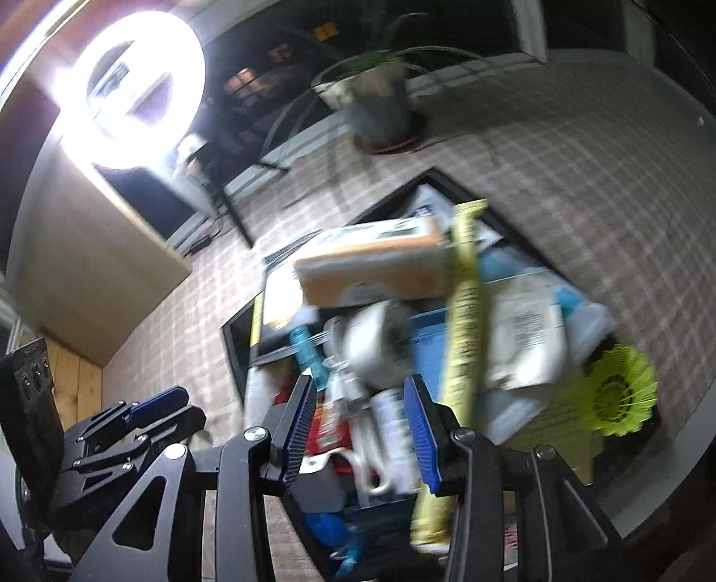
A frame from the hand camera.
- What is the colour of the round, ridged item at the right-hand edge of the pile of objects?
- The round, ridged item is lime green.
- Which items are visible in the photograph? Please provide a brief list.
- Ring light, potted plant, carpet, container of assorted items, gripper
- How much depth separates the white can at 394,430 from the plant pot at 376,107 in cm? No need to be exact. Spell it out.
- Fifteen centimetres
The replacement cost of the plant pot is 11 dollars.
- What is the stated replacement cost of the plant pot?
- The stated replacement cost of the plant pot is 11 dollars.
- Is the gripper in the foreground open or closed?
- The gripper is open.
